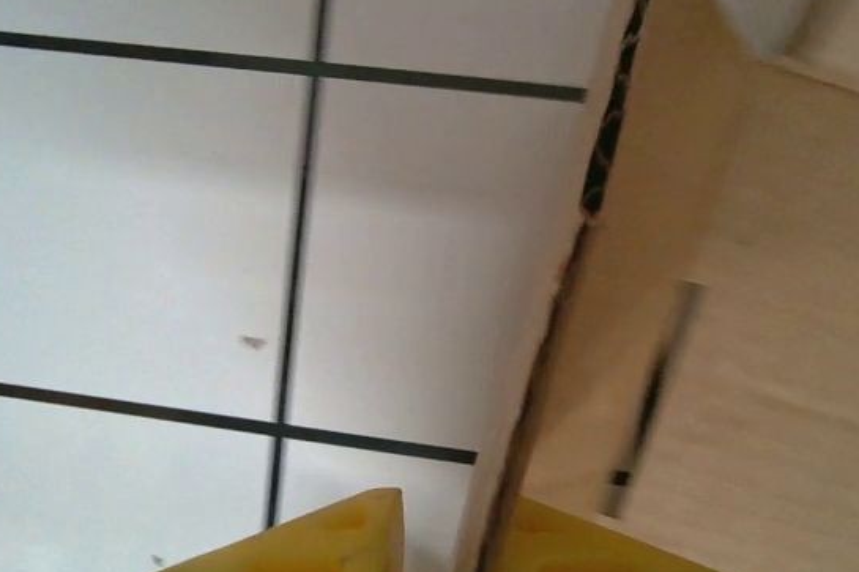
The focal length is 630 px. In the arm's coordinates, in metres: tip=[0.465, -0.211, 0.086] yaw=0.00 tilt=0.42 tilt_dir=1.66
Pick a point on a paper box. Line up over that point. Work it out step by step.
Paper box: at (779, 355)
Going straight down, the gripper lands at: (447, 405)
Error right in the image ≈ 0.086 m
Error up in the image ≈ 0.015 m
Image right, in the arm's axes = (cos(yaw), sin(yaw)) = (cos(0.00), sin(0.00)) = (1.000, 0.000)
Image up, in the arm's axes = (-sin(yaw), cos(yaw)) = (0.000, 1.000)
Move = error right × image right + error up × image up = 0.086 × (1.000, 0.000) + 0.015 × (0.000, 1.000) = (0.086, 0.015) m
New position = tip + move = (0.465, -0.211) + (0.086, 0.015) = (0.551, -0.196) m
Length of the move = √(0.086² + 0.015²) = 0.087 m
Lined up to begin with (within 0.02 m)? 0.087 ≥ 0.02, so no
